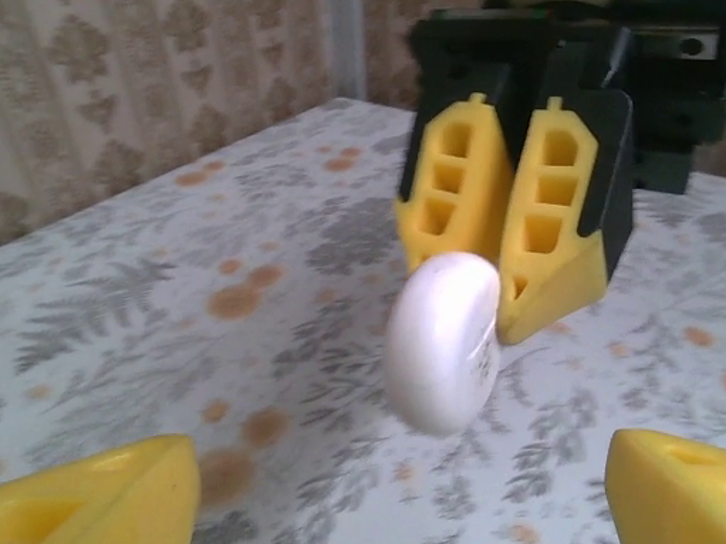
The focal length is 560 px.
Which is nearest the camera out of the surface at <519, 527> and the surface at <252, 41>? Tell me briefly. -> Closer: the surface at <519, 527>
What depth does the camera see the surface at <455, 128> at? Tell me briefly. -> Roughly 16.4cm from the viewpoint.
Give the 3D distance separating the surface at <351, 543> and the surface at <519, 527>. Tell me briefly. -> It comes to 9.2cm.
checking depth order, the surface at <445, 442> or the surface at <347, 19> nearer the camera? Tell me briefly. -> The surface at <445, 442> sits closer.
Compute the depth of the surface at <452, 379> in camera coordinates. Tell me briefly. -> About 13.0cm from the camera.
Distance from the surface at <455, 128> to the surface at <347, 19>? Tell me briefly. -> My estimate is 79.7cm.
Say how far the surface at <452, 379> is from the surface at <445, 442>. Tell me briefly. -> About 23.7cm apart.
